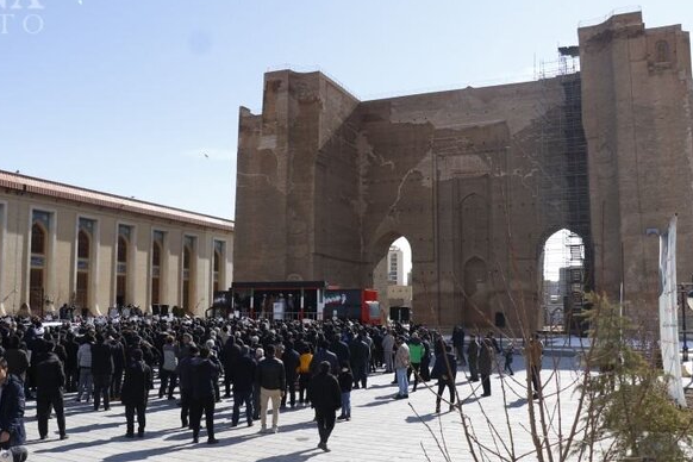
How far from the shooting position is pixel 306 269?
35578mm

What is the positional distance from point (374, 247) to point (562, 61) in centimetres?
1565

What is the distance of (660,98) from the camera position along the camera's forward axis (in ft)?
101

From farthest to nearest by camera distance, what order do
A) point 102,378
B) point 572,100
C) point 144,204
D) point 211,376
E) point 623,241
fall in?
point 144,204
point 572,100
point 623,241
point 102,378
point 211,376

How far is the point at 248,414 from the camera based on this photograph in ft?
32.9

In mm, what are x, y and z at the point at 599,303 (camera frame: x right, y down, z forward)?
(1852, 530, 4787)

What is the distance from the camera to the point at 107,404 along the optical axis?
443 inches

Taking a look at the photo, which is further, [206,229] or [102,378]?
[206,229]

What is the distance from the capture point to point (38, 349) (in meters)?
11.3

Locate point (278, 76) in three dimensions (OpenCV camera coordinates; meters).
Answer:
(-4.02, -9.02, 38.01)

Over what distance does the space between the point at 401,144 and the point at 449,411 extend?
30930mm

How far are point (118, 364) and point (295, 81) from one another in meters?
28.4

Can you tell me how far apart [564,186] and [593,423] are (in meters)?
35.1

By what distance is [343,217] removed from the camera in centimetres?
3966

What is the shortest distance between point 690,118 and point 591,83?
480 cm

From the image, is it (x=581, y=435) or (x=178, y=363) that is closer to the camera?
(x=581, y=435)

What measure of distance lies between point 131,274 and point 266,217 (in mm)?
11759

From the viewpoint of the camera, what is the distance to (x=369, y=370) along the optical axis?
58.4ft

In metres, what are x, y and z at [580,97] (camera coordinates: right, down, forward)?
(12.67, -7.25, 35.79)

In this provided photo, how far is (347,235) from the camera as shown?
39.9 metres

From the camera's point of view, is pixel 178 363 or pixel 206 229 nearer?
pixel 178 363

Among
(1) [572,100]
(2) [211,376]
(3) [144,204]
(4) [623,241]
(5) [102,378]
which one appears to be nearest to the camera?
(2) [211,376]

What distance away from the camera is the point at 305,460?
7.81 m
